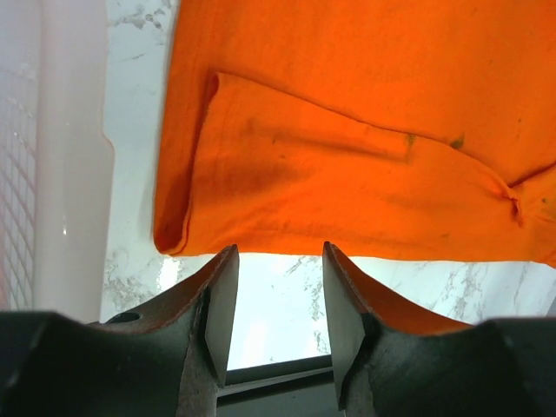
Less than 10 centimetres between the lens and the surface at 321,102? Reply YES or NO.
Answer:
NO
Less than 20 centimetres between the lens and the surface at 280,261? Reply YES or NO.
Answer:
NO
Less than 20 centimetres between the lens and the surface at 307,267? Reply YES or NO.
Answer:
NO
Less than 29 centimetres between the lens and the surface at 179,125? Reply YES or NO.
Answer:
YES
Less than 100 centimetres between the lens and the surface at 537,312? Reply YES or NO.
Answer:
YES
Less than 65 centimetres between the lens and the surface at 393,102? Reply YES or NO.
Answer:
YES
